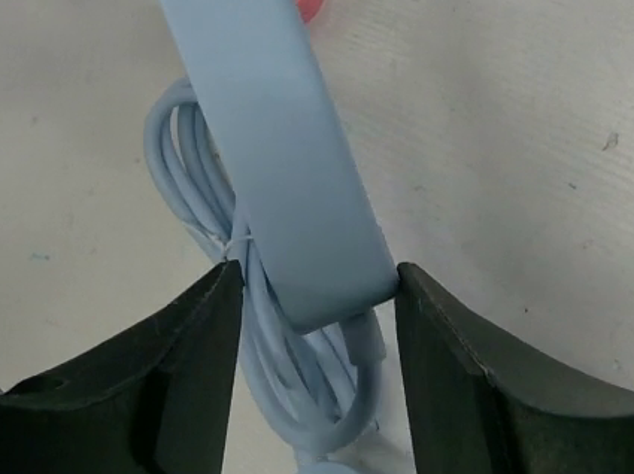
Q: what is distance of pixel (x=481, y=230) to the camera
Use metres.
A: 0.224 metres.
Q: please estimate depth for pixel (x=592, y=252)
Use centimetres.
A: 20.6 centimetres.
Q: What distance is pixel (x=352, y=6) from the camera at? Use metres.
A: 0.250 metres.
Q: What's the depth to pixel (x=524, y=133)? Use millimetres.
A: 217 millimetres.
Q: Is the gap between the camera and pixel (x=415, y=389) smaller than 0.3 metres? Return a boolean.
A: True
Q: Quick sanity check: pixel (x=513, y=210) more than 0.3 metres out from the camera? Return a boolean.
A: False
